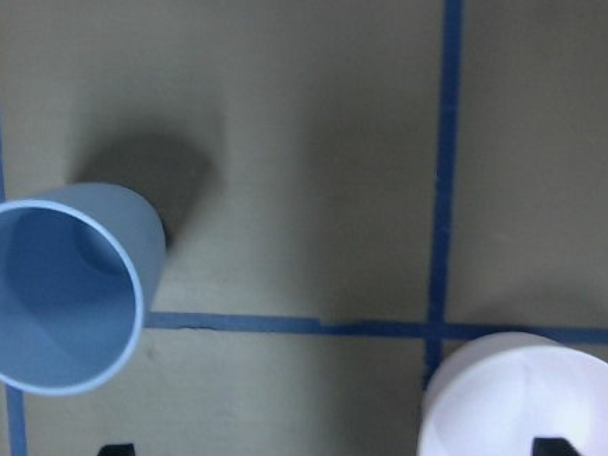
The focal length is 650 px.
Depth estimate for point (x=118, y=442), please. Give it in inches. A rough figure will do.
16 in
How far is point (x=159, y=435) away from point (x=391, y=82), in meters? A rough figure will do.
0.25 m
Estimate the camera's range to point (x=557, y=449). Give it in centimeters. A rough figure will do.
13 cm
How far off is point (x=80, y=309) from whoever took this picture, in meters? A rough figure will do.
0.34 m
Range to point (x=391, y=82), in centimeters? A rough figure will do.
34 cm
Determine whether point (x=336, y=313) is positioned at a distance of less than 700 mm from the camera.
yes
